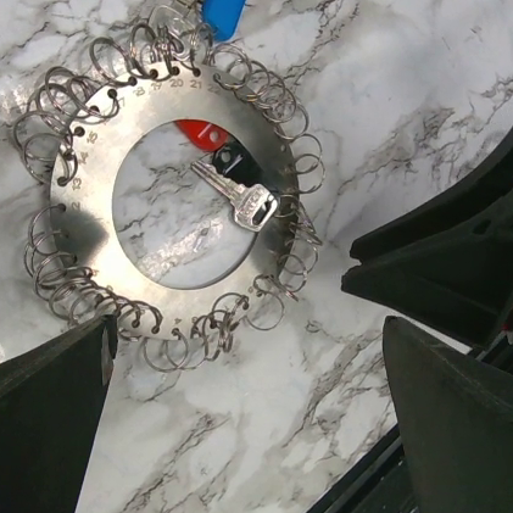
Question: Suppose the photo is turned upside down. Does the blue tag near (x=217, y=16) end up nearer the top than the red tag near (x=206, y=135)?
Answer: no

Question: After applying np.flipud to the image, which would appear lower, the blue tag near (x=217, y=16) or the red tag near (x=206, y=135)?
Answer: the blue tag

